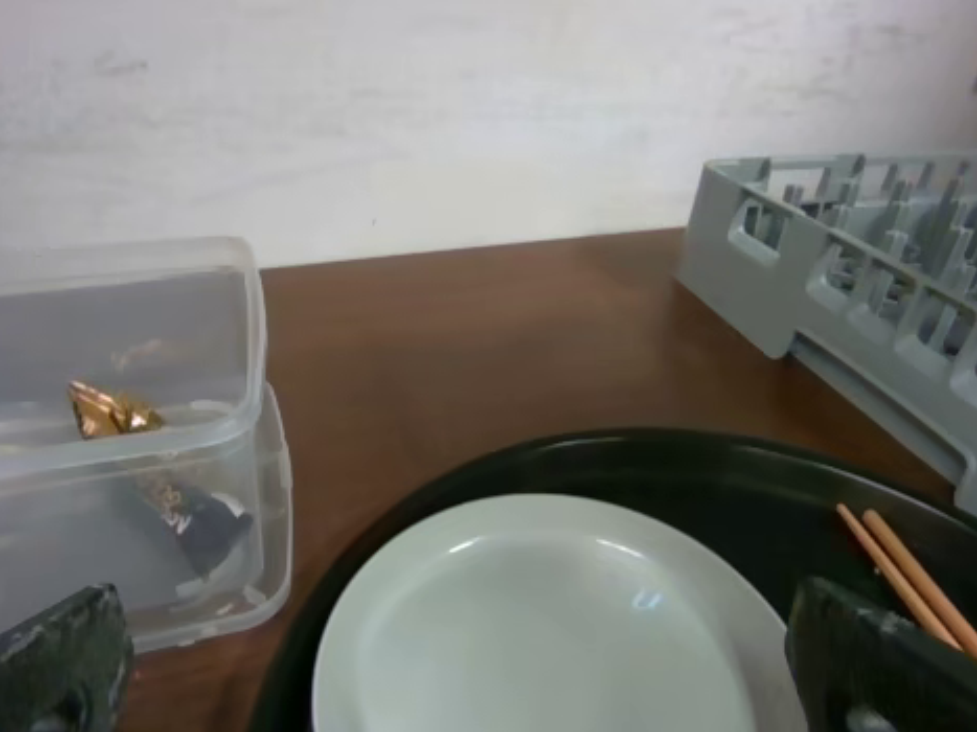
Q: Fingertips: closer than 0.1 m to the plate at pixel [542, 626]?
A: nope
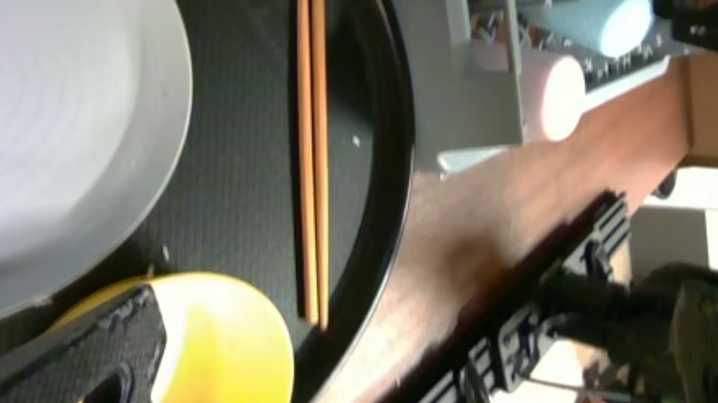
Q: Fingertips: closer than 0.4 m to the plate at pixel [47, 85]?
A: yep
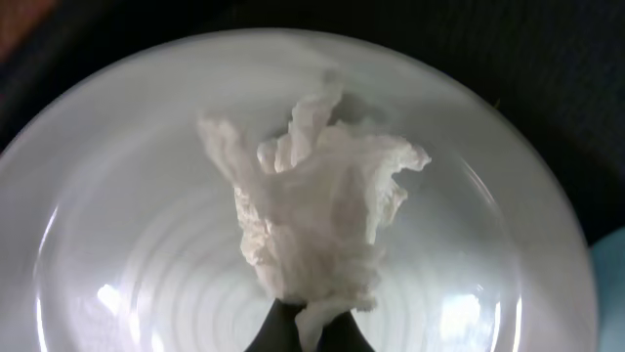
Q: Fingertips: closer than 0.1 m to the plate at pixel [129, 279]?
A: yep
